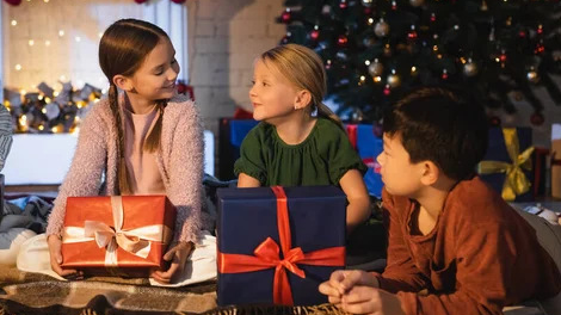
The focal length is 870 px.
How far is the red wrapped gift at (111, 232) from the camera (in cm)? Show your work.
Edges: (61, 231), (173, 230)
Actual span ≈ 29.9 cm
Apparent span = √((173 - 61)² + (231 - 230)²) = 112 px
Distance = focal length · actual span / apparent span = 870 · 29.9 / 112 = 232.3 cm
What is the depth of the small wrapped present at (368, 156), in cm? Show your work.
Edges: (353, 124), (380, 198)
Actual span ≈ 40.2 cm
Apparent span = √((380 - 353)² + (198 - 124)²) = 79 px
Distance = focal length · actual span / apparent span = 870 · 40.2 / 79 = 442.7 cm
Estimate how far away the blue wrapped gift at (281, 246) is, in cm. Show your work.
Edges: (217, 246), (345, 246)
Actual span ≈ 31.8 cm
Apparent span = 345 - 217 = 128 px
Distance = focal length · actual span / apparent span = 870 · 31.8 / 128 = 216.1 cm
